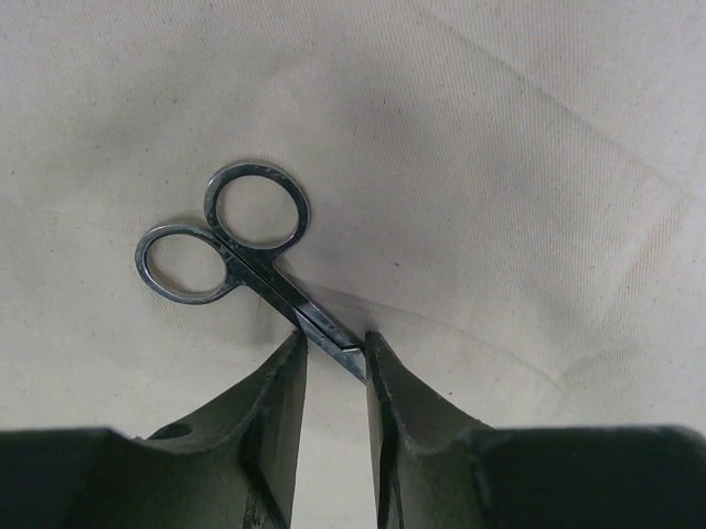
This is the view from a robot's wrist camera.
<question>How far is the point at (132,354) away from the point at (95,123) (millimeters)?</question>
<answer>About 79 mm, straight-line.</answer>
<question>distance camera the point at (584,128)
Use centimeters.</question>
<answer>11.1 cm from the camera.</answer>
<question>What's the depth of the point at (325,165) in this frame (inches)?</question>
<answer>The camera is 4.5 in from the point at (325,165).</answer>
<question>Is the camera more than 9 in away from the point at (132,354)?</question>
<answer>No.</answer>
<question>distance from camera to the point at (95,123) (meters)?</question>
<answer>That's 0.105 m.</answer>
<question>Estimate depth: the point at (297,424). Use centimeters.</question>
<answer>Its depth is about 12.1 cm.</answer>
